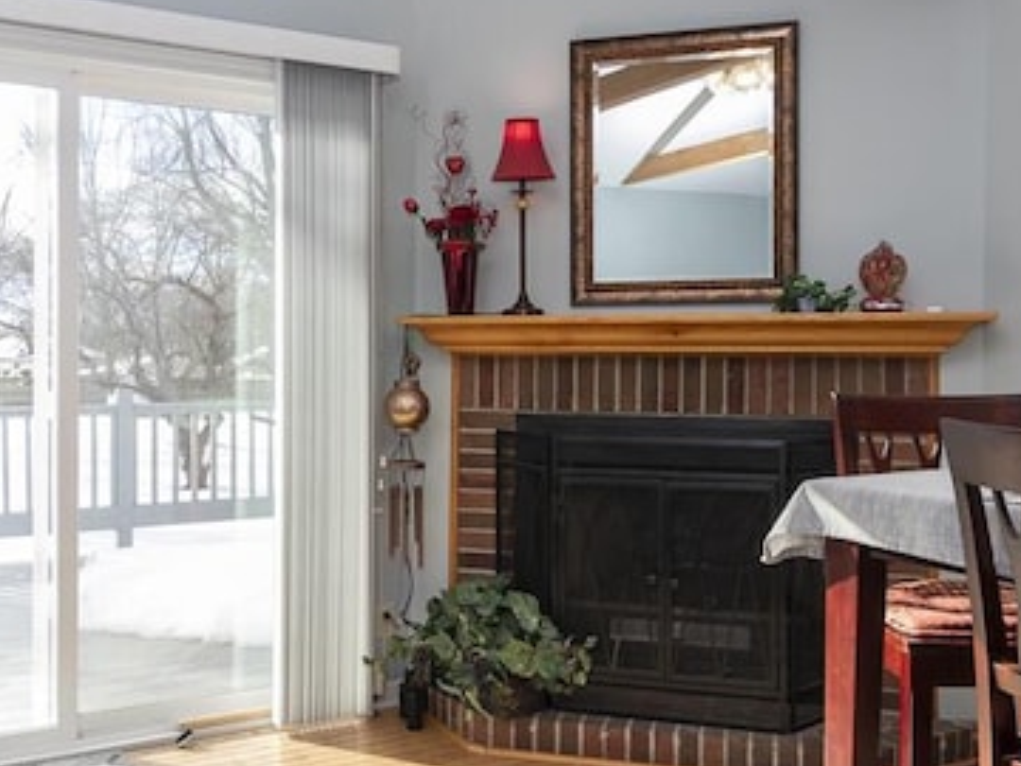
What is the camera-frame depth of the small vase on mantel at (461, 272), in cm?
358.0
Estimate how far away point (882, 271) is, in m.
3.178
